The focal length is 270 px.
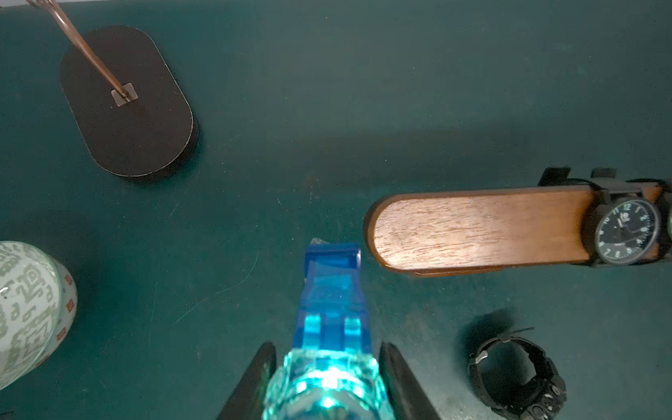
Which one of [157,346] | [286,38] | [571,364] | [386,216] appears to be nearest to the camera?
[386,216]

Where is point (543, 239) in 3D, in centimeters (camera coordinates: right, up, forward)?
(12.7, -1.7, 17.0)

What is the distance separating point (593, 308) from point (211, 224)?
43.7cm

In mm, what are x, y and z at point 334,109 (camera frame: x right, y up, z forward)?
(-3, 123, 353)

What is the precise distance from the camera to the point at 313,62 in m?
0.37

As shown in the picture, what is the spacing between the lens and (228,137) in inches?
13.09

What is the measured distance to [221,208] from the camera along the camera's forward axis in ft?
1.01

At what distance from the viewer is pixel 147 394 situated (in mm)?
256

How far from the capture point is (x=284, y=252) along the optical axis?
0.30 metres

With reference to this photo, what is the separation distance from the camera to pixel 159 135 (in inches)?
12.02

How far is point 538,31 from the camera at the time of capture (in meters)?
0.41

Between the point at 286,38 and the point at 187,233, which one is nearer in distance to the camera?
the point at 187,233

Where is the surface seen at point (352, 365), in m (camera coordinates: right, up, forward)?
(0.004, -0.037, 0.069)

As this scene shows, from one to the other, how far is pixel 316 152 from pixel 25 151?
1.135 feet

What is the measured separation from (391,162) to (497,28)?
268mm

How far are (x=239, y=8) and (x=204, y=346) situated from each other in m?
0.42

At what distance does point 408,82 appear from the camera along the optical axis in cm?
37.1

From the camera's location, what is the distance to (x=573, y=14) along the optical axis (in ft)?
1.40

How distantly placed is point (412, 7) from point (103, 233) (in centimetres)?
49.8

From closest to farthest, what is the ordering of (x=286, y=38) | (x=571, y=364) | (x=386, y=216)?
(x=386, y=216), (x=571, y=364), (x=286, y=38)

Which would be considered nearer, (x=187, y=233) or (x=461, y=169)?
(x=187, y=233)

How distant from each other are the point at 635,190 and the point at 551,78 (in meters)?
0.30
